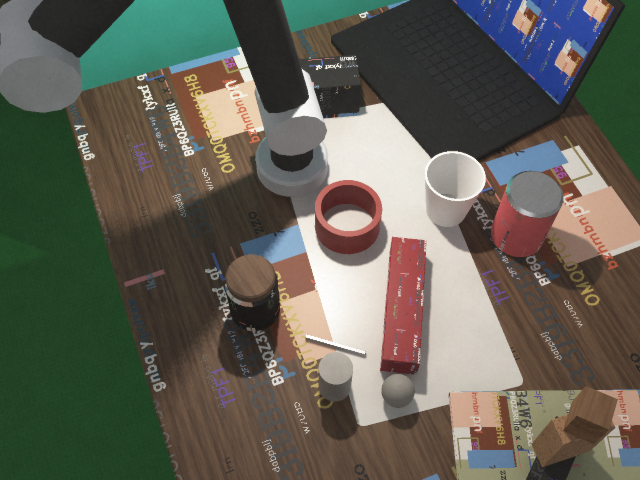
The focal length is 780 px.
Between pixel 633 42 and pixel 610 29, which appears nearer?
pixel 610 29

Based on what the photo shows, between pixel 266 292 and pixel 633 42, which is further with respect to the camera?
pixel 633 42

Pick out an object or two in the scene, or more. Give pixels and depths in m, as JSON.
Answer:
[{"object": "laptop", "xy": [478, 65], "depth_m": 1.247}, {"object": "box", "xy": [404, 306], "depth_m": 0.995}]

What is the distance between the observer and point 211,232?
3.594ft

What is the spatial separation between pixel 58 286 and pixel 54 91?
1295mm

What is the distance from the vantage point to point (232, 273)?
95.0 centimetres

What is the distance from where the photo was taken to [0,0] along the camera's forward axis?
198.3 centimetres

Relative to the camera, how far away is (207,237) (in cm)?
109.1

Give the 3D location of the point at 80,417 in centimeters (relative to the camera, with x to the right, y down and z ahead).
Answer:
(-56.1, 41.6, 181.7)

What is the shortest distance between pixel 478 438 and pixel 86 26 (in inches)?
25.20

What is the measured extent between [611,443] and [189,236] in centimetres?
61.1

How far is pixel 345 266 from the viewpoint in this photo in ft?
3.505

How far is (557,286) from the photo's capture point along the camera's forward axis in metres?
1.055

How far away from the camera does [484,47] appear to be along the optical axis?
126.6cm

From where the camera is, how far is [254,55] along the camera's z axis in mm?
903

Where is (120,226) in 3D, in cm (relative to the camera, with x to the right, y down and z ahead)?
(-28.3, -1.9, 109.9)

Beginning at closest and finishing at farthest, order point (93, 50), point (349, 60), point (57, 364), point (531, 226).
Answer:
point (531, 226) < point (349, 60) < point (93, 50) < point (57, 364)

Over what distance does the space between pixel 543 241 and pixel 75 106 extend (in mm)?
735
